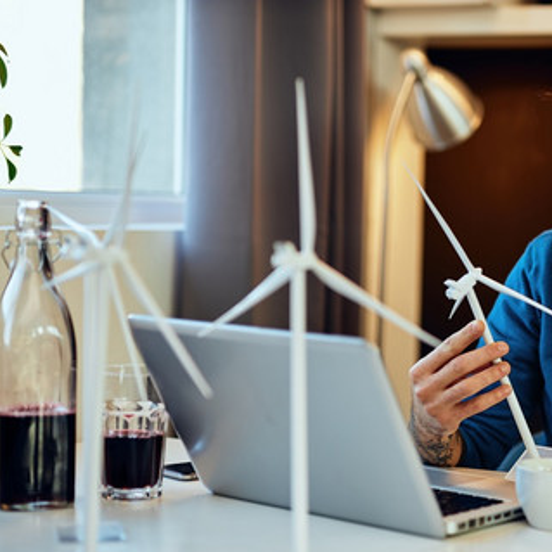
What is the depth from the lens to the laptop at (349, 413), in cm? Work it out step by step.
Edges: (130, 320), (520, 517)
True size across the view ≈ 44.2 cm
Size in pixels = sqrt((520 - 130)^2 + (517 - 320)^2) = 437 px
Focal length ≈ 1250 px
Depth = focal length * true size / size in pixels = 1250 * 44.2 / 437 = 126.4 cm
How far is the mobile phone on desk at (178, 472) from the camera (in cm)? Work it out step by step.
Edges: (163, 472), (196, 472)
True size across the view ≈ 4.1 cm
Size in pixels = 196 - 163 = 33 px
Depth = focal length * true size / size in pixels = 1250 * 4.1 / 33 = 155.3 cm
